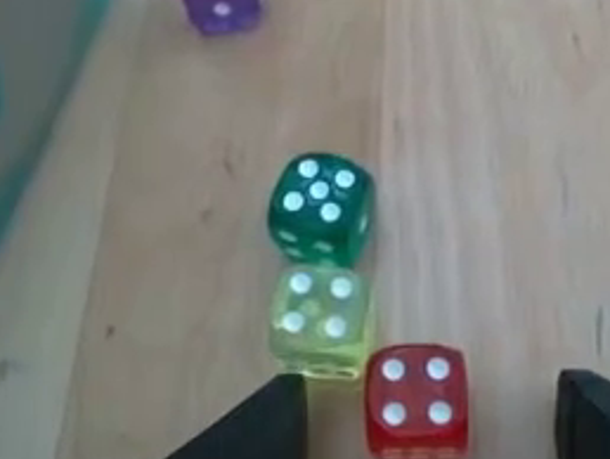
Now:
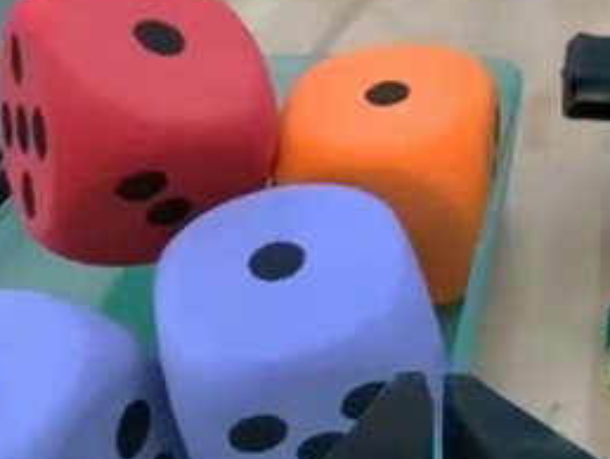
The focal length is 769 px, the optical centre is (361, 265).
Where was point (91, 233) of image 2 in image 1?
out of view
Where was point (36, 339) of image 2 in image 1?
out of view
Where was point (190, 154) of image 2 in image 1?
out of view
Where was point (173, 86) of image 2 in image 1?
out of view
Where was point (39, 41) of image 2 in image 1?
out of view
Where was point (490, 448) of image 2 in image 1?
on the gripper
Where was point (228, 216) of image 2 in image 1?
out of view
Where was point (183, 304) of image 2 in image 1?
out of view
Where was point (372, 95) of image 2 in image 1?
out of view
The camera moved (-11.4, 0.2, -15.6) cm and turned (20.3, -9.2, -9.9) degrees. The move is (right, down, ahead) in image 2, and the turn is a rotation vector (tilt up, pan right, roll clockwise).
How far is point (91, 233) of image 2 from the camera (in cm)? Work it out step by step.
Same point in image 1: out of view, so can't triangulate
Estimated depth ≈ 25.1 cm
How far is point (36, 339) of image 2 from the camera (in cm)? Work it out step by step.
Same point in image 1: out of view, so can't triangulate
Estimated depth ≈ 21.5 cm
